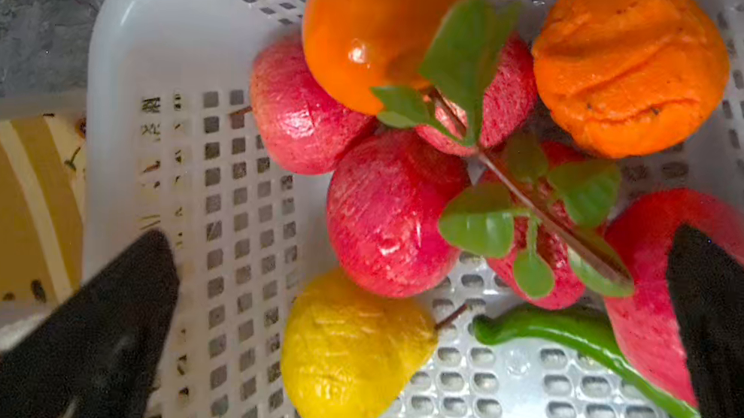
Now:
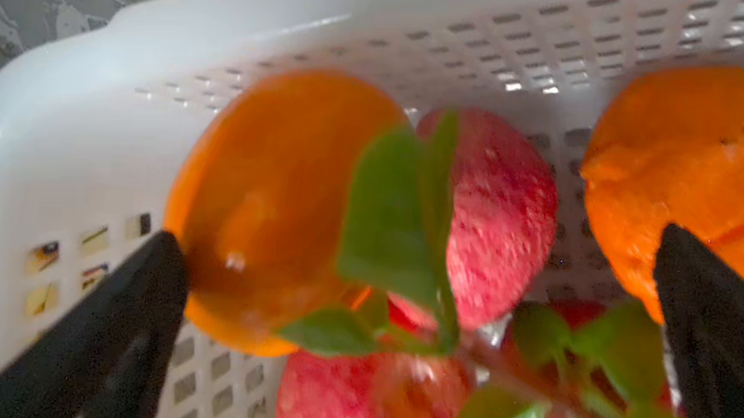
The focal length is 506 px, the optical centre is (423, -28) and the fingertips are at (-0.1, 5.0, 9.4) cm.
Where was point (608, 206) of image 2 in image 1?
[546, 62]
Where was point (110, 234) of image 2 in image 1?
[191, 101]
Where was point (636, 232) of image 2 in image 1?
[563, 77]
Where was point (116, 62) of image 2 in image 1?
out of view
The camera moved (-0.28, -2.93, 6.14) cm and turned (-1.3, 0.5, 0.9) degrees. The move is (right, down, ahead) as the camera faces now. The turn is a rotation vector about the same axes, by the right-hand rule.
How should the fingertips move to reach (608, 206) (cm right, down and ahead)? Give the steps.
In image 1: (546, 62)
Lens distortion: small
Corrected for the turn = (546, 62) rotated by (1.3, -0.5, -0.9) degrees = (542, 48)
Shift in y = 48 - 206 = -158 px
Pixels from centre = 48 - (-28) = 76 px
Depth = (focal length * move down - pixels from centre * move ahead) / shift = (506 * (-2.93) - 76 * 6.14) / (-158) = (-1482.58 - 466.64) / (-158) = -1949.22 / (-158) = 12.3 cm
Right of the camera ~ 4.5 cm
Down from the camera ~ 5.4 cm
Offset = (right, down, depth) - fingertips = (4.5, 5.4, 12.3) - (-0.1, 5.0, 9.4) = (4.6, 0.4, 2.9) cm
Is that point where the fingertips would close? no
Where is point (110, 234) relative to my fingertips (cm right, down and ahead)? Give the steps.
In image 1: (191, 101)
Lens distortion: small
Corrected for the turn = (191, 101) rotated by (1.3, -0.5, -0.9) degrees = (189, 93)
Shift in y = 93 - 234 = -141 px
Pixels from centre = 93 - (-28) = 121 px
Depth = (focal length * move down - pixels from centre * move ahead) / shift = (506 * (-2.93) - 121 * 6.14) / (-141) = (-1482.58 - 742.94) / (-141) = -2225.52 / (-141) = 15.8 cm
Right of the camera ~ -9.8 cm
Down from the camera ~ 7.7 cm
Offset = (right, down, depth) - fingertips = (-9.8, 7.7, 15.8) - (-0.1, 5.0, 9.4) = (-9.7, 2.7, 6.4) cm
Is that point where the fingertips would close? no
